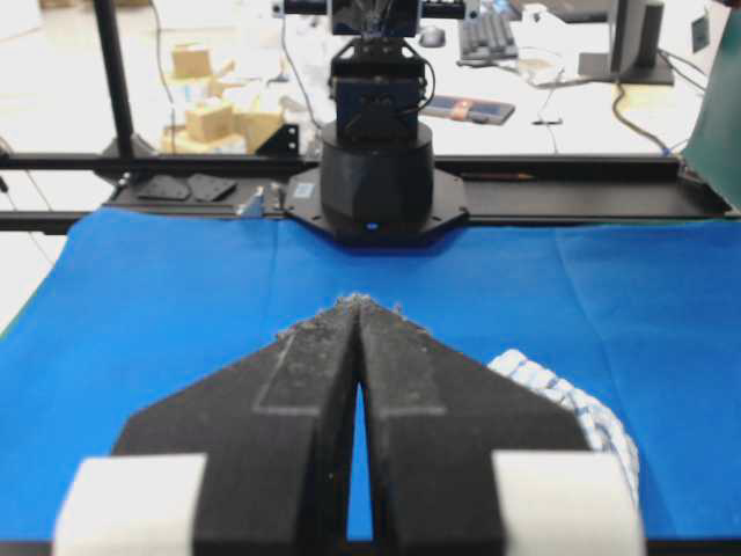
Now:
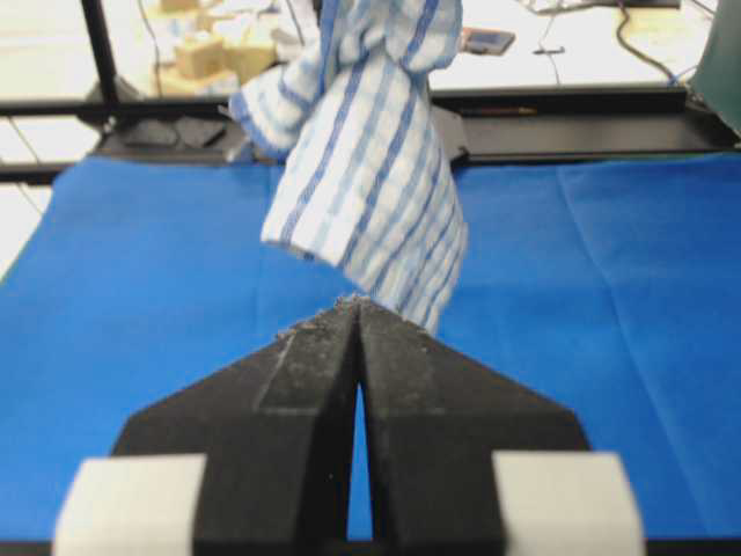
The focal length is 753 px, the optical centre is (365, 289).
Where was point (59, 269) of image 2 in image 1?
[70, 311]
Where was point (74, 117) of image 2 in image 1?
[91, 171]
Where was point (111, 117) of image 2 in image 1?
[126, 172]
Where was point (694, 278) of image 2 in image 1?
[685, 337]
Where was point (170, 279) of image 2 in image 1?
[177, 324]
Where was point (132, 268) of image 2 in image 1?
[141, 312]
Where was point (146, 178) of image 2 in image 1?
[157, 229]
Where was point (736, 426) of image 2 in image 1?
[726, 478]
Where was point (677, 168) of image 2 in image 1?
[670, 233]
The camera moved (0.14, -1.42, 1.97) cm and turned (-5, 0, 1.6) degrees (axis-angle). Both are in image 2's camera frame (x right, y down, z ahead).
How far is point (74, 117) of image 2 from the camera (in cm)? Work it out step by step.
Match in image 1: (91, 171)
Lens distortion: small
Without the rotation = (91, 171) rotated by (5, 0, -1.6) degrees = (82, 110)
Shift in x = 82 - 74 = 8 px, too small to triangulate
Depth: about 90.1 cm
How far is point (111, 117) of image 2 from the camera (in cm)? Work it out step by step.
Match in image 1: (126, 172)
Lens distortion: small
Without the rotation = (126, 172) rotated by (5, 0, -1.6) degrees = (118, 111)
Shift in x = 118 - 111 = 7 px, too small to triangulate
Depth: about 89.2 cm
